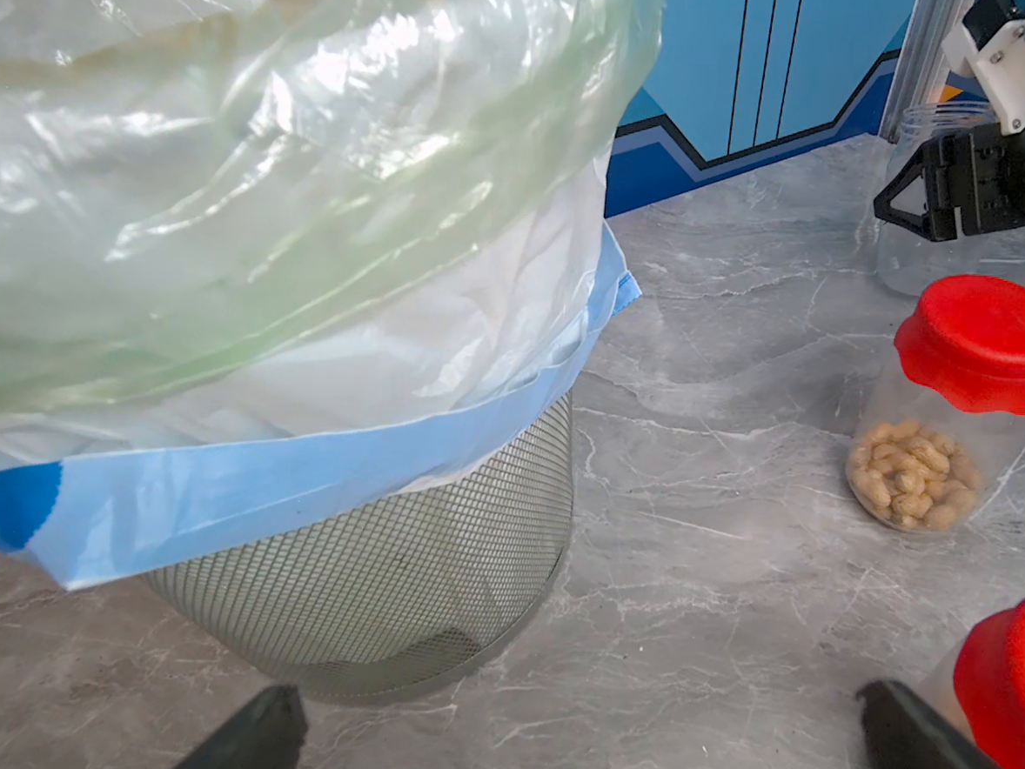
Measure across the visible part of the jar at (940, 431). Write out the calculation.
True size ≈ 14.2 cm
Endpoints: (893, 526), (1014, 283)
Size in the image = √((1014 − 893)² + (526 − 283)²) = 271 px
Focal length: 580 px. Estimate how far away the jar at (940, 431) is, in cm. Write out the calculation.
Depth = focal length × true size ÷ size in the image = 580 × 14.2 ÷ 271 = 30.4 cm
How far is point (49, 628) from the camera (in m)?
0.332
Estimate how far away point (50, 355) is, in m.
0.100
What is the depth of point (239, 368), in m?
0.118
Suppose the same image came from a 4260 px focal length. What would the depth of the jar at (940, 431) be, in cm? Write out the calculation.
Depth = focal length × true size ÷ size in the image = 4260 × 14.2 ÷ 271 = 223.2 cm
